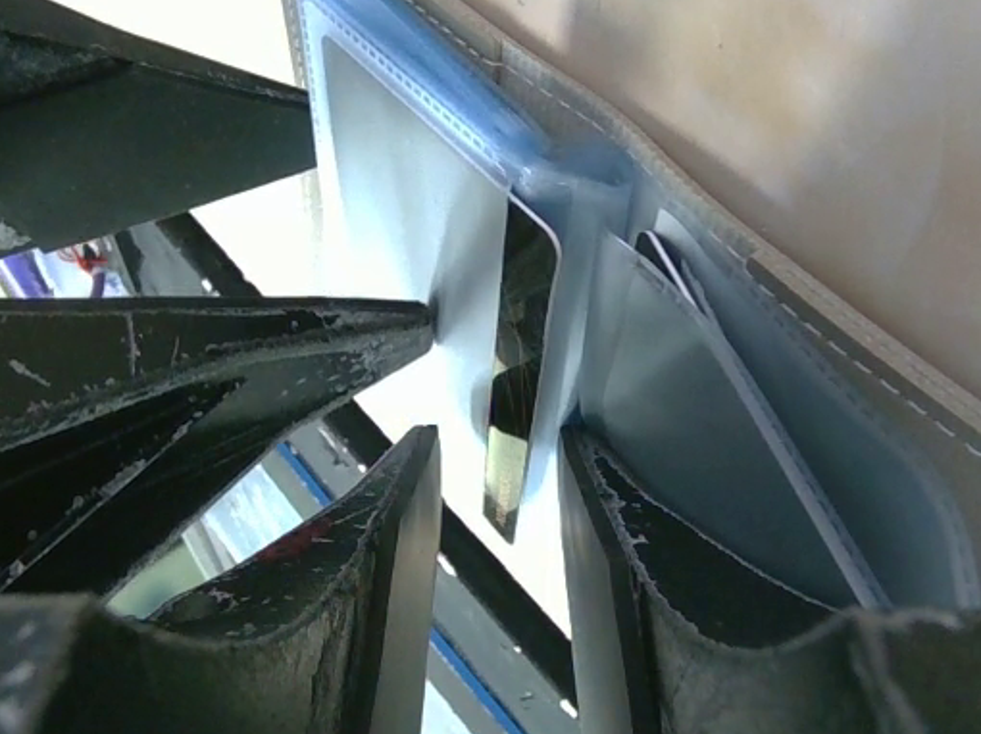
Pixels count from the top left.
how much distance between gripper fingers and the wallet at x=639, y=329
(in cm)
5.2 cm
